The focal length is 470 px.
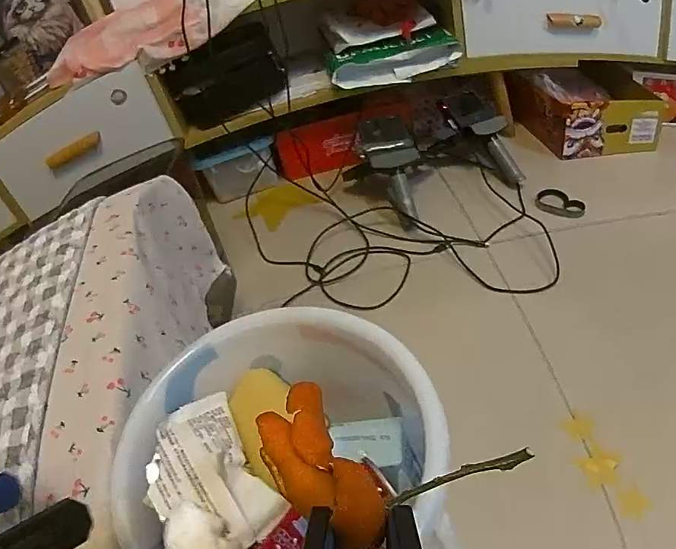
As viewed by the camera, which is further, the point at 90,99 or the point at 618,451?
the point at 90,99

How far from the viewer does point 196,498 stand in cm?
21.9

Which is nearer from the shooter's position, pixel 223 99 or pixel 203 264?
pixel 203 264

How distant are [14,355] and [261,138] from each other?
2.274ft

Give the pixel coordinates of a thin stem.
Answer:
[474, 468]

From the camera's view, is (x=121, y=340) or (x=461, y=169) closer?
(x=121, y=340)

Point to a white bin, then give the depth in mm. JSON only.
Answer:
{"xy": [329, 322], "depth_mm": 271}

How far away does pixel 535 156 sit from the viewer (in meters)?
0.904

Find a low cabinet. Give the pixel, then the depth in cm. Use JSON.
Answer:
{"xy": [557, 27], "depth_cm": 76.2}

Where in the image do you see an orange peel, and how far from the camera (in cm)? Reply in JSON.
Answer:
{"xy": [314, 461], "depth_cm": 12.0}

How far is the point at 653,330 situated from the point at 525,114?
23.65 inches

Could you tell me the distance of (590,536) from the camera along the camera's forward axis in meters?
0.388

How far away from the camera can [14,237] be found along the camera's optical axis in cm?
89.0

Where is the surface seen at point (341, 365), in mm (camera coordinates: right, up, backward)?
(2, -57, -291)

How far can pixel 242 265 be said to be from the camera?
0.835 meters

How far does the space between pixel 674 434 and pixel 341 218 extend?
0.648 metres

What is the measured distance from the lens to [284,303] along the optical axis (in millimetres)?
729

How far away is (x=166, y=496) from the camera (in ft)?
0.732

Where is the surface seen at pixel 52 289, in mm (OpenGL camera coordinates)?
(-261, 3, -376)

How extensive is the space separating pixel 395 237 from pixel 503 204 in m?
0.209

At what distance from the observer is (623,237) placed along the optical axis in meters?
0.695
